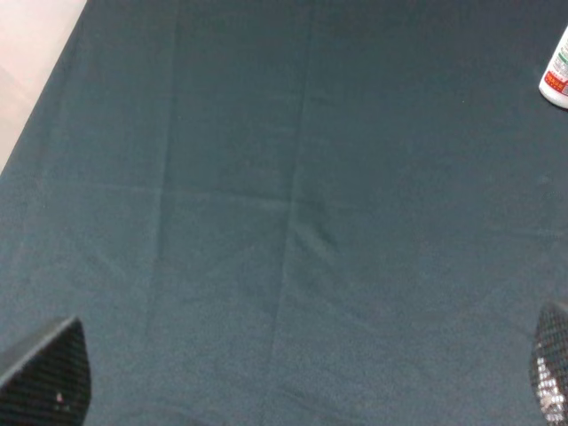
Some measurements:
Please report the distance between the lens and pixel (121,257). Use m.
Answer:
About 0.40 m from the camera.
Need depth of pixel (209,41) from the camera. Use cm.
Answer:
Its depth is about 53 cm.
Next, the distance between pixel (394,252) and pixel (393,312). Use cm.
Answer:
Close to 5 cm.
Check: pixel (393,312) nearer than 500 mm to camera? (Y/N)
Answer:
Y
